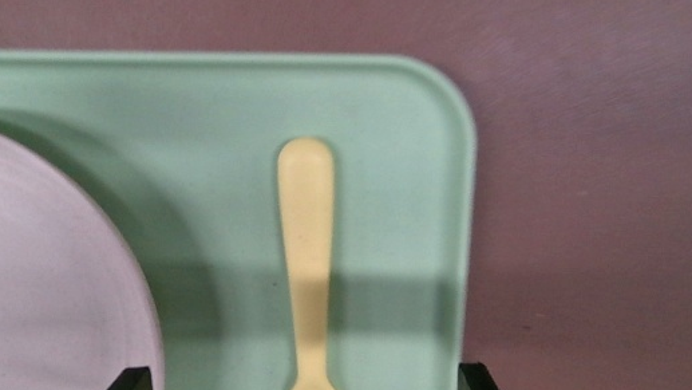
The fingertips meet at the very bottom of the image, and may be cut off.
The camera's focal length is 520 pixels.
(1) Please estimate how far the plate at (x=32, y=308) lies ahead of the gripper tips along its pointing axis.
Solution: 6.7 cm in the pointing direction.
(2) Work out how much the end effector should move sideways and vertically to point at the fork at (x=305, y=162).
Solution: Move 0.3 cm to the left and 6.3 cm up to align with the fork.
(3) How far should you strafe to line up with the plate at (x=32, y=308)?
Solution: Around 12.6 cm to the left.
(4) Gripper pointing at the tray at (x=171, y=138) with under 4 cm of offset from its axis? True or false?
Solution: false
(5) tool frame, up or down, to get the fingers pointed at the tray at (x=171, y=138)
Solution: In the tool frame, pointing straight at the tray at (x=171, y=138) requires the gripper to move up.
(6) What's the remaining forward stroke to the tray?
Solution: The tray: 5.9 cm.
